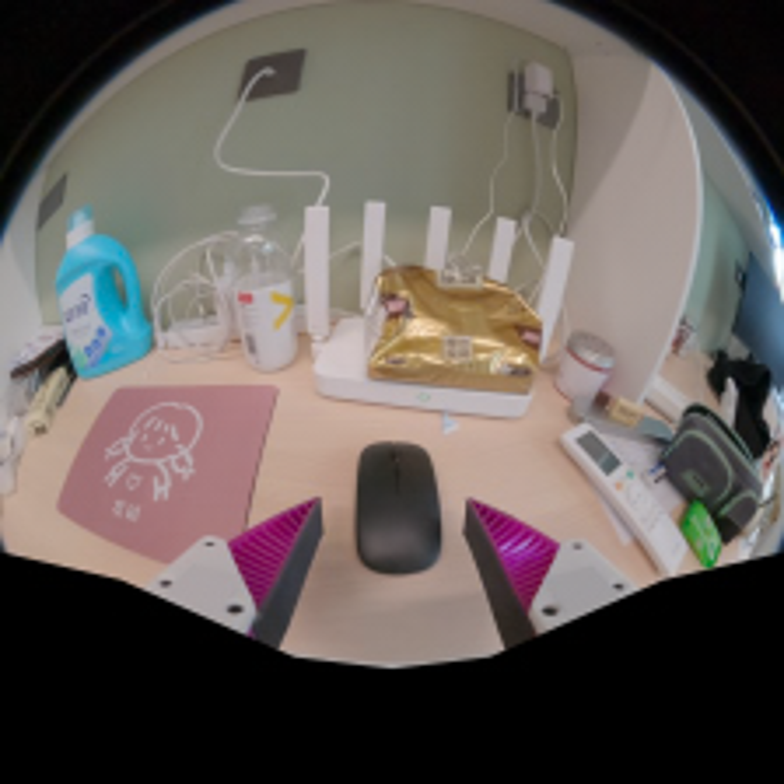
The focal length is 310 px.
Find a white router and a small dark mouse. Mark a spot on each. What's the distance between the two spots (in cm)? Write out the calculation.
White router: at (341, 358), depth ≈ 30.8 cm
Small dark mouse: at (397, 509), depth ≈ 18.2 cm
Offset across the image ≈ 12.0 cm
Depth offset = 30.8 − 18.2 = 12.6 cm
Distance = √(offset across the image² + depth offset²) = √(12.0² + 12.6²) = 17.4 cm
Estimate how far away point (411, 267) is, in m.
0.257
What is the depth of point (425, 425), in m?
0.287
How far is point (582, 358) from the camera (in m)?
0.298
